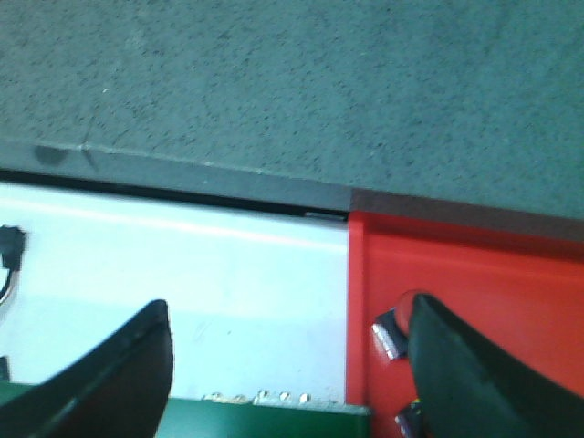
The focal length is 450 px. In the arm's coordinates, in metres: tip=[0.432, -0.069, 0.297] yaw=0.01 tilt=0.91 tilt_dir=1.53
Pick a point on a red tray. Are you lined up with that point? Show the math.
Red tray: pixel (497, 278)
Spot straight below the gripper: (279, 424)
Offset right in the picture ≈ 0.205 m
Offset up in the picture ≈ 0.129 m
Picture right, in the arm's axes = (cos(yaw), sin(yaw)) = (cos(0.01), sin(0.01)) = (1.000, 0.010)
Picture up, in the arm's axes = (-sin(yaw), cos(yaw)) = (-0.010, 1.000)
Move = offset right × picture right + offset up × picture up = 0.205 × (1.000, 0.010) + 0.129 × (-0.010, 1.000) = (0.204, 0.131) m
Goal = tip + move = (0.432, -0.069) + (0.204, 0.131) = (0.636, 0.062) m
Distance to move = √(0.204² + 0.131²) = 0.242 m
Lined up (within 0.02 m)? 0.242 ≥ 0.02, so no
